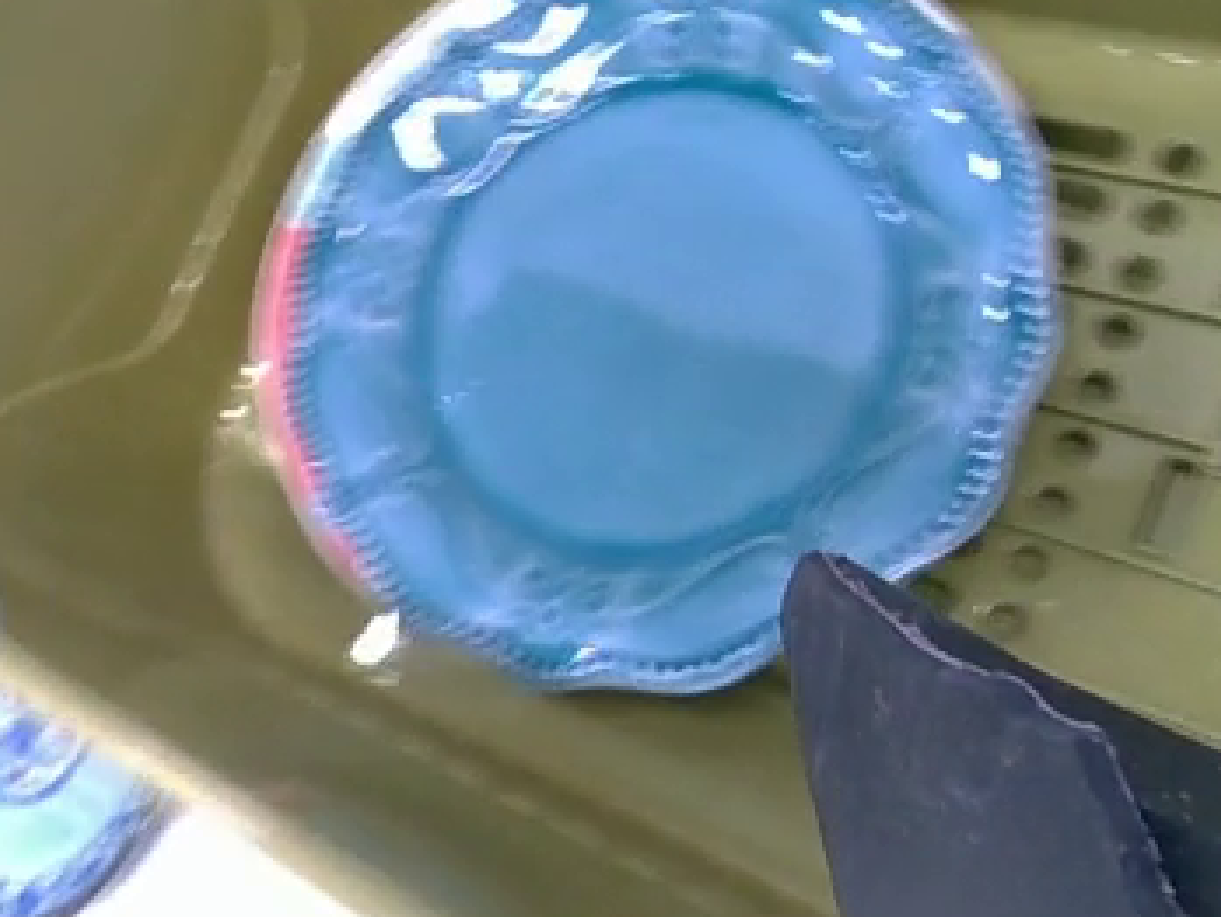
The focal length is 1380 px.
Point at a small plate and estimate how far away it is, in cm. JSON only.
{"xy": [655, 302], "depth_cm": 37.8}
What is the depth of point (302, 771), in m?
0.281
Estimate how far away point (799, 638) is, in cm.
14.7
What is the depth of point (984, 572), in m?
0.340
